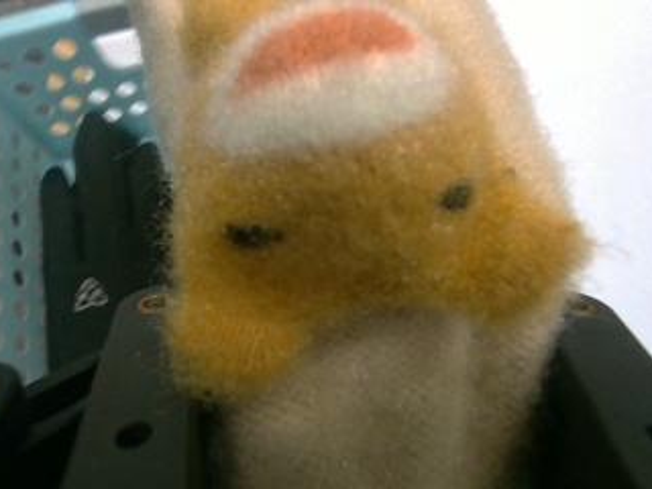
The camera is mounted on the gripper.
The point at (243,430) appears at a camera distance of 0.061 m.
The segment joining the point at (622,294) and the point at (100,278) has a length of 0.255 m.
Along the camera's viewing axis, the point at (7,259) is 0.191 m out.
The distance between the lens and the point at (276,316) is 0.058 m.
The depth of the point at (622,294) is 0.228 m.
Comparing the point at (534,396) and the point at (19,235), the smaller distance from the camera belongs to the point at (534,396).
